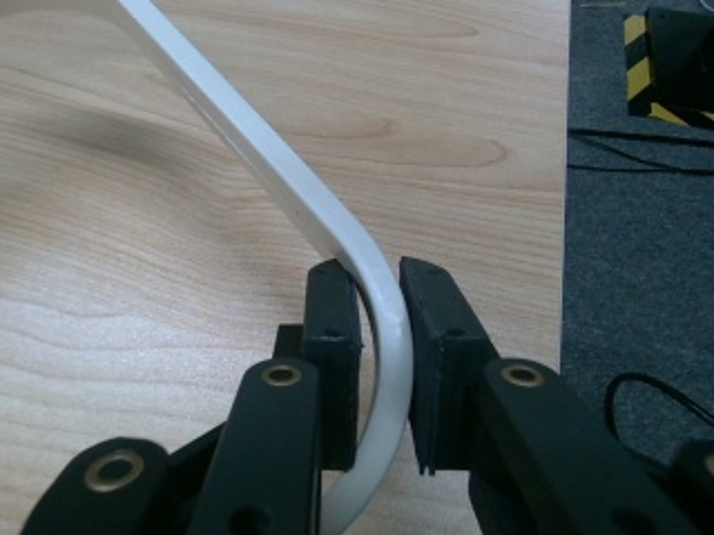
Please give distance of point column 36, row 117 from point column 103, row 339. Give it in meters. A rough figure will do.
Straight line: 0.10 m.
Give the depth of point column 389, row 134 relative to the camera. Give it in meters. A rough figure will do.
Looks like 0.18 m.
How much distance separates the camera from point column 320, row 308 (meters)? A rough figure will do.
0.08 m.
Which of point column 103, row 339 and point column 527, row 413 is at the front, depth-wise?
Point column 527, row 413 is in front.
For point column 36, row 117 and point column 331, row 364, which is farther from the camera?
Point column 36, row 117 lies farther out.
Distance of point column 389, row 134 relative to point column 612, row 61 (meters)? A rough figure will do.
It's about 1.17 m.
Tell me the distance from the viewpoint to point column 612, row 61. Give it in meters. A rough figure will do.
Around 1.11 m.
